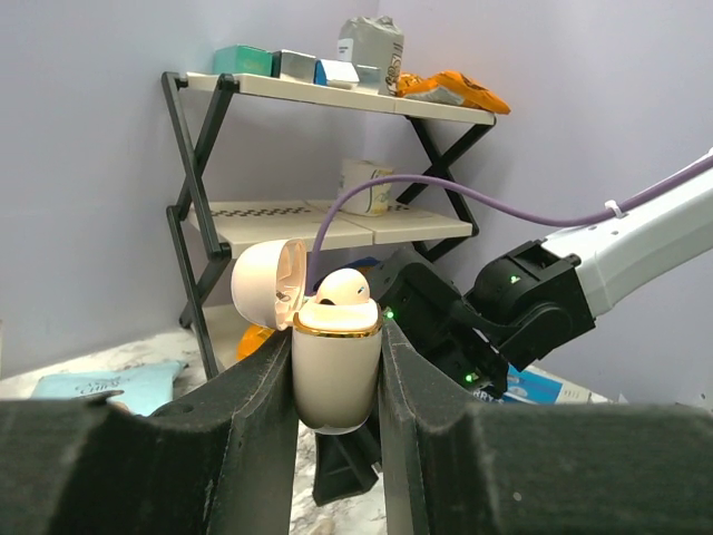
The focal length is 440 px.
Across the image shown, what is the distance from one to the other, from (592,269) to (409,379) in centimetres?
27.2

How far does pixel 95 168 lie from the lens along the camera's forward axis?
0.632 metres

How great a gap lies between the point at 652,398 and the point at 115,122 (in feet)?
3.213

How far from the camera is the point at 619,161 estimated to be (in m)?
0.722

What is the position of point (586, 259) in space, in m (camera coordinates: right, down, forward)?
(0.162, -0.010, 0.309)

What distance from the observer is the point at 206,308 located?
2.708 feet

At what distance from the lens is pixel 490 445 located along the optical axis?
32mm

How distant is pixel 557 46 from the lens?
0.753m

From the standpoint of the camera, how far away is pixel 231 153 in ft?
2.523

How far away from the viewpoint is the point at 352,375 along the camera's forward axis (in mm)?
94

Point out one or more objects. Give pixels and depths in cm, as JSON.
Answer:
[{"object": "charging case", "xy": [334, 380], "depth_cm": 9.1}]

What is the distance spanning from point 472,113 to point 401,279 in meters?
0.530

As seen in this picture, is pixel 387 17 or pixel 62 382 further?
pixel 387 17

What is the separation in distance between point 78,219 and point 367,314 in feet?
2.193

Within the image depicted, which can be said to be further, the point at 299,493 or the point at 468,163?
the point at 468,163

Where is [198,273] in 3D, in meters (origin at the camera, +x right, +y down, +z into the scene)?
(-0.276, 0.001, 0.748)

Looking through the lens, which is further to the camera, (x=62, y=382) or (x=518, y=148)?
(x=518, y=148)

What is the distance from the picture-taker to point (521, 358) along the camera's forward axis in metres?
0.314
